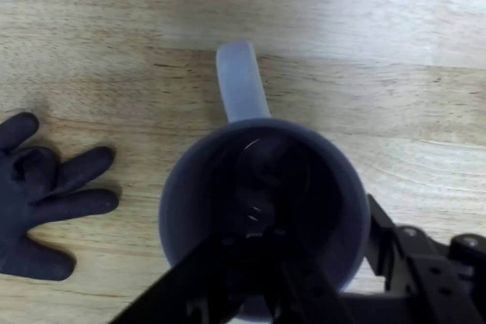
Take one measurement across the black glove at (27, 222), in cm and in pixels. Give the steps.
Physical size ≈ 10.6 cm
Edges: (19, 276), (40, 146)
Size in pixels = √((40 - 19)² + (276 - 146)²) = 132 px
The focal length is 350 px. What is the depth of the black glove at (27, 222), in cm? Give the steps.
Depth = focal length · physical size / size in pixels = 350 · 10.6 / 132 = 28.1 cm
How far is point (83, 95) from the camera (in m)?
0.265
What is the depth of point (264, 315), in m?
0.138
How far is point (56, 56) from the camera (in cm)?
26.1
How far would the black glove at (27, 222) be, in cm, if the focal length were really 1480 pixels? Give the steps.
Depth = focal length · physical size / size in pixels = 1480 · 10.6 / 132 = 118.8 cm
